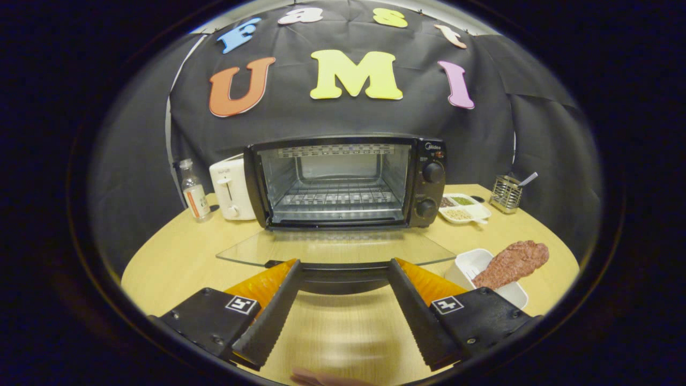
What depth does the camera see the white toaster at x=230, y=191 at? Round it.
The range from the camera to the white toaster at x=230, y=191 is 32 centimetres.

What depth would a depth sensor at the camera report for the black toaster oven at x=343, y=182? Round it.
The distance between the lens and the black toaster oven at x=343, y=182 is 47 centimetres.

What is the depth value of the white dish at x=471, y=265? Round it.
Measured from the camera, the white dish at x=471, y=265 is 19 centimetres away.

